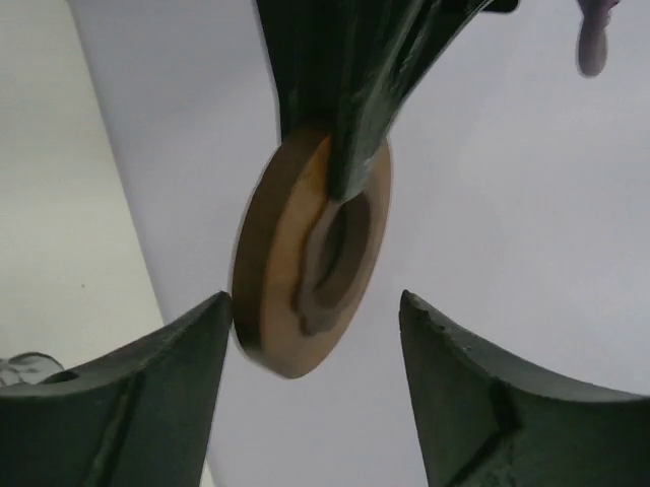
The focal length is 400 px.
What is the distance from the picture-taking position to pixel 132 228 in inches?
23.72

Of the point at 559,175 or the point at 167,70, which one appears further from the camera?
the point at 167,70

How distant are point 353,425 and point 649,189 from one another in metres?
0.586

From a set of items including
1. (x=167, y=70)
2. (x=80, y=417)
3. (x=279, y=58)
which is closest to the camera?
(x=80, y=417)

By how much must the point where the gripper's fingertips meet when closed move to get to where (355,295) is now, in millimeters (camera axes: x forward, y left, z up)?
(28, -17, -2)

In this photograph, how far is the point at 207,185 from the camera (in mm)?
656

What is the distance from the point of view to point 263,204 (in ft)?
0.380

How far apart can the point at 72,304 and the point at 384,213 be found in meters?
0.420

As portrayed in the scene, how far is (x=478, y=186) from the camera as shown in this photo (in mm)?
598

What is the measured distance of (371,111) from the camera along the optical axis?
11.4cm

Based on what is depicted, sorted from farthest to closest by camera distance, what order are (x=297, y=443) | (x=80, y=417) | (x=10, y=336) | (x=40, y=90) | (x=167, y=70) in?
(x=297, y=443) > (x=167, y=70) > (x=40, y=90) > (x=10, y=336) > (x=80, y=417)

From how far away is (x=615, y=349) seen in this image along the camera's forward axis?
2.005 ft

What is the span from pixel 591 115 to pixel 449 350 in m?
0.628

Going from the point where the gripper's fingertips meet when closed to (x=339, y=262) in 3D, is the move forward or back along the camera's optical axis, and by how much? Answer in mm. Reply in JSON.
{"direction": "forward", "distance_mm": 21}

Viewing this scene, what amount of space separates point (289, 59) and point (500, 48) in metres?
0.574

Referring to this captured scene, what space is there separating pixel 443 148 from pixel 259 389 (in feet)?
1.638

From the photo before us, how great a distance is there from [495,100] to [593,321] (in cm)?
37.0

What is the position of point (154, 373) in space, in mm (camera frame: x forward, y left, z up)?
(79, 34, -25)

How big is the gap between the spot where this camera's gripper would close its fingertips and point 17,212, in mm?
410

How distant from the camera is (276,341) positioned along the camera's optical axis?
13.0cm

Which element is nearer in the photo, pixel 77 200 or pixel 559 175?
pixel 77 200

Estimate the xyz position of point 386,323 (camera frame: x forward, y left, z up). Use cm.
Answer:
(65.5, -10.1, -12.6)

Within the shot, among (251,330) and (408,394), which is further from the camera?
(408,394)

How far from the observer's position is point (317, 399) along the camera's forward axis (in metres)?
0.682

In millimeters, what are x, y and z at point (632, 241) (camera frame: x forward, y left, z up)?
(584, -457, 7)

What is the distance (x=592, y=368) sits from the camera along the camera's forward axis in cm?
62.1

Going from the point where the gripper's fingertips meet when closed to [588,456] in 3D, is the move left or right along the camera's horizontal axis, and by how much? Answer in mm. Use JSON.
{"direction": "right", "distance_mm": 37}
